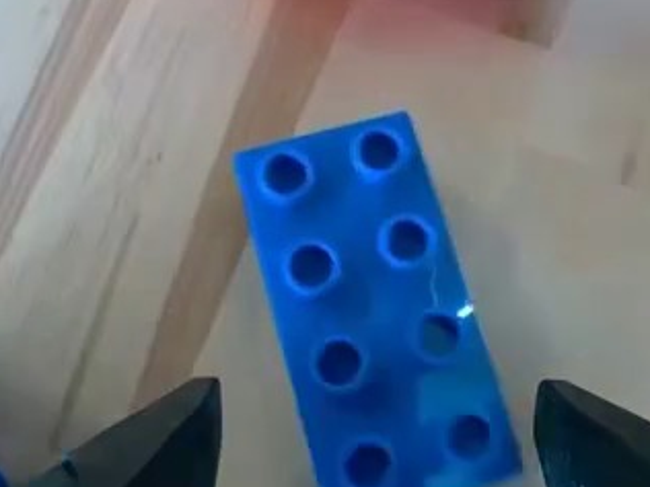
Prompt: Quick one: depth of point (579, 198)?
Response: 133 mm.

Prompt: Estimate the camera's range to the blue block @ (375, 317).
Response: 105 mm.

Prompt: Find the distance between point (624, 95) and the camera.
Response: 140 mm.

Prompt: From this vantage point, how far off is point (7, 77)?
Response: 140 mm.

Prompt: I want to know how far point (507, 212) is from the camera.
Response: 133 mm.

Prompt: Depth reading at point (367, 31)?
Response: 143 mm.

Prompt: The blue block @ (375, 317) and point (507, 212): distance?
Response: 43 mm.

